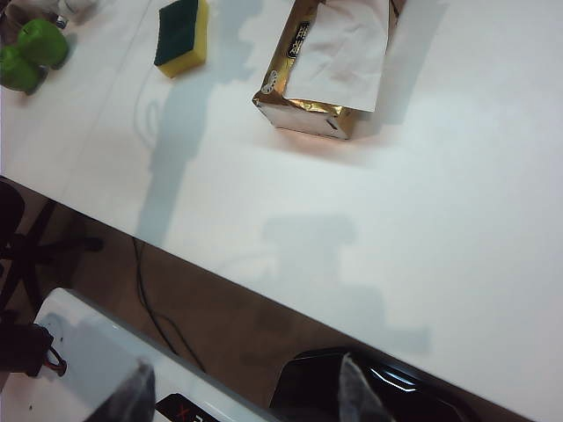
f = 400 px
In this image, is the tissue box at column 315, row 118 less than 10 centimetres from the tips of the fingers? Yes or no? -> No.
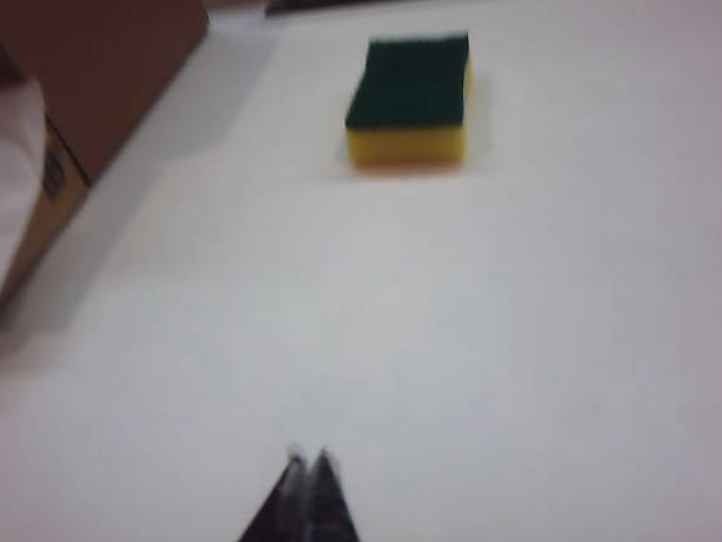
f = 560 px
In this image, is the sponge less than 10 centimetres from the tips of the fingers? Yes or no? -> No.
